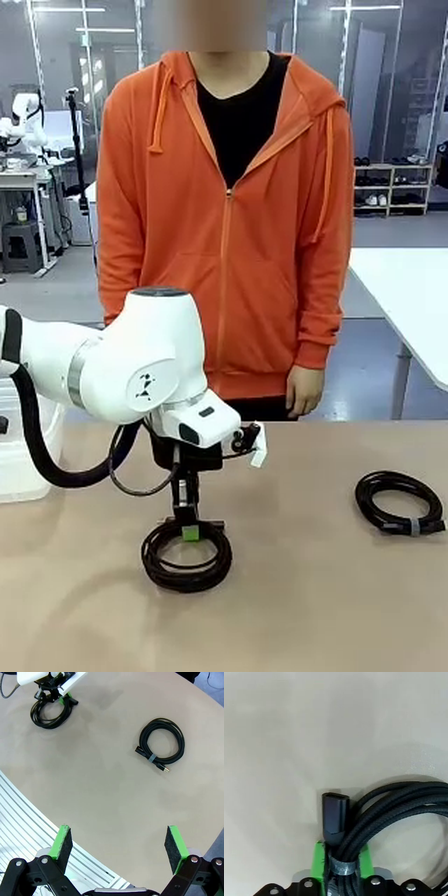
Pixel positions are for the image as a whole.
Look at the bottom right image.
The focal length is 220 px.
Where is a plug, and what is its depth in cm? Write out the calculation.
Location: (333, 813)
Endpoints: (335, 793), (335, 845)
Apparent size = 845 - 793 = 52 px
Actual size ~ 3.2 cm
Depth = focal length * actual size / apparent size = 220 * 3.2 / 52 = 13.5 cm
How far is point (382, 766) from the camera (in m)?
0.136
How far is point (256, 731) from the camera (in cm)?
12.6
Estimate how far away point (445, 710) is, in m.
0.124
